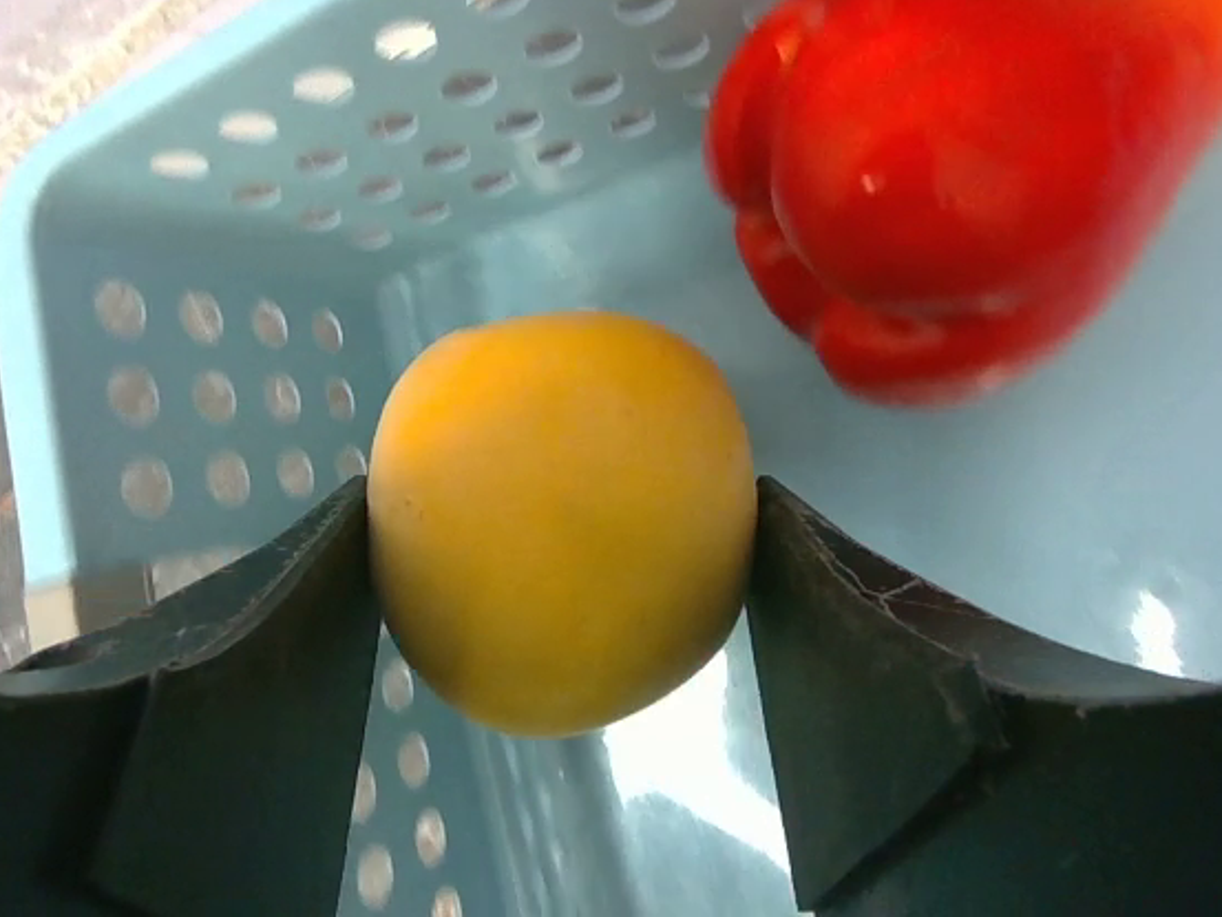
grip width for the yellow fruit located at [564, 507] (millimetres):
53
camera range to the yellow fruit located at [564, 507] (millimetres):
109
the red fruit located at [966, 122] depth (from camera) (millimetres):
96
